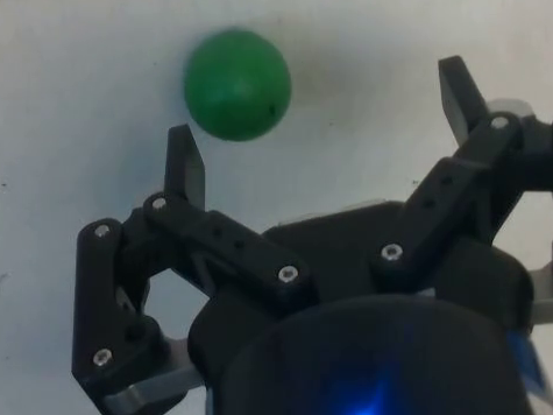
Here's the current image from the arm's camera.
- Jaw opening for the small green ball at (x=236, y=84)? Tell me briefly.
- That'd be about 4.1 cm.
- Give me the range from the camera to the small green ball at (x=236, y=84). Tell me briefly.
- About 26.1 cm.
